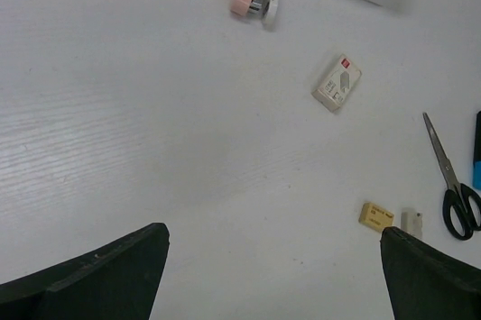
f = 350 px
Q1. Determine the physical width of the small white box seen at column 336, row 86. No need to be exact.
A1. About 3 centimetres

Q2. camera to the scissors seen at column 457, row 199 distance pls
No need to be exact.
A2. About 41 centimetres

